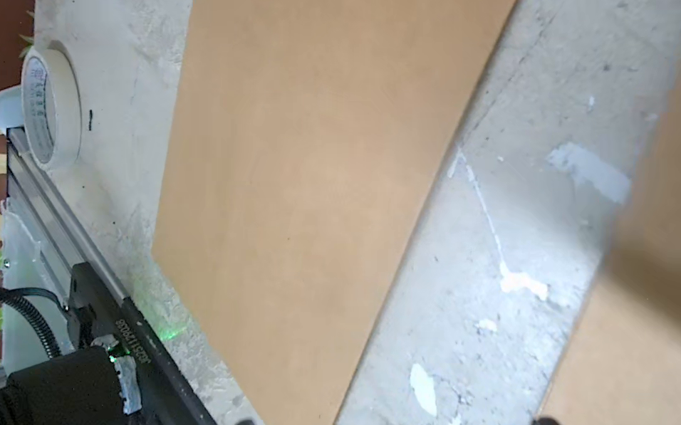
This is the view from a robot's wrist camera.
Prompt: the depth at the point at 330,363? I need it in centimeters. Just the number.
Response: 21.8

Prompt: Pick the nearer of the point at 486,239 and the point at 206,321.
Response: point at 486,239

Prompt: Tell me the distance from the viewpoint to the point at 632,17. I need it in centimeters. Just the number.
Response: 11.5

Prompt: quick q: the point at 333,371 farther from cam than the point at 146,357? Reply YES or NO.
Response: NO.

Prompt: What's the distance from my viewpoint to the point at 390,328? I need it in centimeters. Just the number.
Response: 19.3

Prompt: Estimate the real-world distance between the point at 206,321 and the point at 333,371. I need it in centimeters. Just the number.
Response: 10.6

